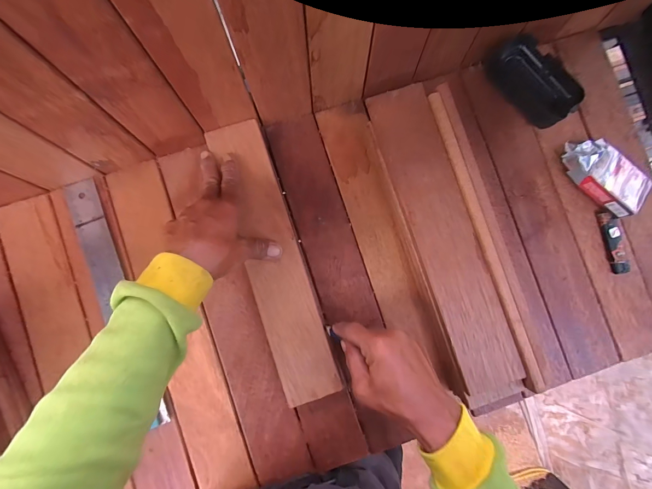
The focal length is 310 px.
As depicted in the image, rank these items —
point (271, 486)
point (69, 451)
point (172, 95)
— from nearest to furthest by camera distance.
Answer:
point (69, 451), point (172, 95), point (271, 486)

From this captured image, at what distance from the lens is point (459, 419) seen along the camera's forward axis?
0.881 feet

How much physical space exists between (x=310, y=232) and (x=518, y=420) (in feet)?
4.254

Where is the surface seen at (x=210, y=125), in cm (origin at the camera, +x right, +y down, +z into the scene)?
(-13.4, -13.8, 35.8)

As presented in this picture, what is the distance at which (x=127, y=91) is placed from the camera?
0.282 meters

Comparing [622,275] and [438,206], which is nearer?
[438,206]

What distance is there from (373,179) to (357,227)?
65 mm

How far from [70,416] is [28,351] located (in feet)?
0.803

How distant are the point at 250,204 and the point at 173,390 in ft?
0.773

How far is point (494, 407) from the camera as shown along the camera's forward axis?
377 mm

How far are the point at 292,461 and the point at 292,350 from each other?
13.7 cm

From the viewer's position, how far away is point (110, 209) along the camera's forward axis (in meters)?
0.376

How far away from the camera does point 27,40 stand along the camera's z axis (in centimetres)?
21.5

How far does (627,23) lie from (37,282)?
0.824m

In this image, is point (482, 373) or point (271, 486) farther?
point (271, 486)

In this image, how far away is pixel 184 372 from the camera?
1.196 feet

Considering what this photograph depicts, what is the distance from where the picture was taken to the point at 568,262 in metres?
0.391

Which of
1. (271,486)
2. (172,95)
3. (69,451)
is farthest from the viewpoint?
(271,486)

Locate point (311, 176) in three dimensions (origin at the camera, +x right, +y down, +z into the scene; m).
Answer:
(-0.018, -0.086, 0.391)

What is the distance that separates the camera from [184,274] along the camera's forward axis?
24.9 centimetres

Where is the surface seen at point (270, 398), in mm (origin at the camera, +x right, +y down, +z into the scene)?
(-66, 184, 369)

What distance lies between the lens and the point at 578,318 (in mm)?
389

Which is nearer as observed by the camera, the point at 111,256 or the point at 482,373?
the point at 482,373
